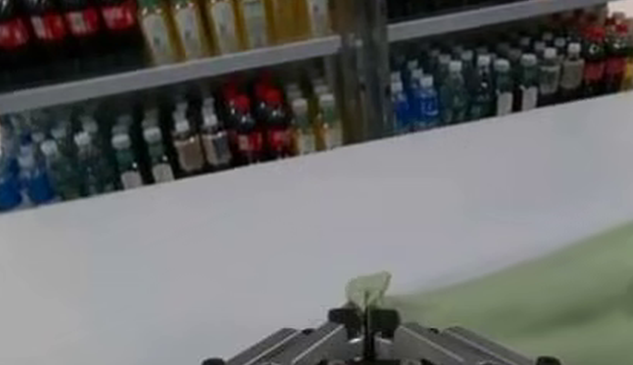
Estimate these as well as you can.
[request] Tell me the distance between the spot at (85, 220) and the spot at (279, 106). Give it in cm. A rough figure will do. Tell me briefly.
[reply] Approximately 81 centimetres.
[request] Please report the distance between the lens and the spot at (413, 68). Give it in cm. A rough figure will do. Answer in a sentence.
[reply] I'd estimate 139 centimetres.
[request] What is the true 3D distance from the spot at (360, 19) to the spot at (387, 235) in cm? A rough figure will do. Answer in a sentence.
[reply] The distance is about 78 centimetres.
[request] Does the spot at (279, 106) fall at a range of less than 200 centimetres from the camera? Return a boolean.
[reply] True
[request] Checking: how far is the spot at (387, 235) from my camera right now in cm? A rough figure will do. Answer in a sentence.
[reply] The camera is 40 centimetres from the spot at (387, 235).
